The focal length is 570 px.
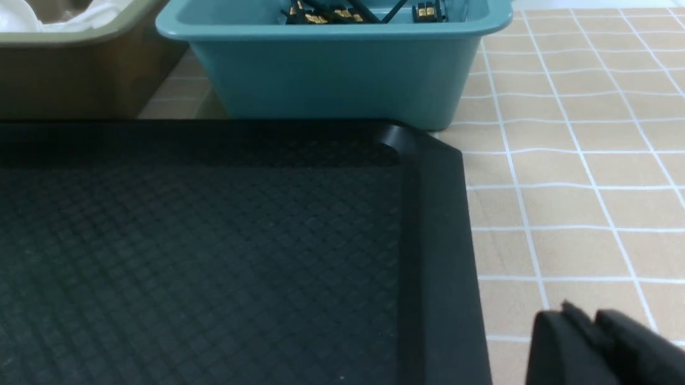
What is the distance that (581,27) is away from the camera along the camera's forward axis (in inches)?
22.08

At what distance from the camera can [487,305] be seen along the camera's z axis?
28.9 centimetres

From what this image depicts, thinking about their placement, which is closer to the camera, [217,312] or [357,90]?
[217,312]

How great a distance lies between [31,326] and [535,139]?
0.335 m

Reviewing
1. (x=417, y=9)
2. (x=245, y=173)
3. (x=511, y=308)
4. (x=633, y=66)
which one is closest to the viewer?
(x=511, y=308)

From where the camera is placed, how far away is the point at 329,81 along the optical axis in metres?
0.395

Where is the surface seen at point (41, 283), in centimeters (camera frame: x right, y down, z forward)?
(-16.6, 5.1, 32.3)

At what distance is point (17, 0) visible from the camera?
1.751 feet

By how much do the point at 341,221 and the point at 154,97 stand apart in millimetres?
242

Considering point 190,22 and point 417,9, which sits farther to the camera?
point 417,9

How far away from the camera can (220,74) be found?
0.401m

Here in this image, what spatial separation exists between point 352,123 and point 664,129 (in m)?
0.227

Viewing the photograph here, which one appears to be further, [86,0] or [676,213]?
[86,0]

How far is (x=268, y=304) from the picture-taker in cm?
29.4

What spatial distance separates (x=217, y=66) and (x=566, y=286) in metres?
0.264

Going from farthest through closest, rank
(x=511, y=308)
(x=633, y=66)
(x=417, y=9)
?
(x=417, y=9) > (x=633, y=66) > (x=511, y=308)

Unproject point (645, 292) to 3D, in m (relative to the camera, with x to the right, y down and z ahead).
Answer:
(0.157, 0.052, 0.287)

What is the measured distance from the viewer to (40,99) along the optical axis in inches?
16.99

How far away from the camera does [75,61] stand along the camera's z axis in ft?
1.299

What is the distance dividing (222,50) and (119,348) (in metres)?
0.200

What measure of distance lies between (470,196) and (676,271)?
0.122 meters

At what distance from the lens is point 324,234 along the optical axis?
1.099ft

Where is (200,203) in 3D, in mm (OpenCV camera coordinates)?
(-92, 7, 371)
